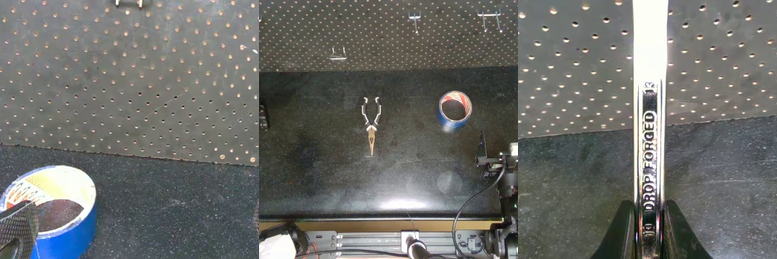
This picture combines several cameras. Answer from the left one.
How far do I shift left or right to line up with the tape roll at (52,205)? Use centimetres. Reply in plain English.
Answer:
In the left-right direction, the tape roll at (52,205) is displaced from the claw by 11.6 centimetres to the left.
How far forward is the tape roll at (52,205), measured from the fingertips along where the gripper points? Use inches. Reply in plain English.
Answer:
Projected onto the approach axis, the distance from the fingertips to the tape roll at (52,205) comes to 5.1 inches.
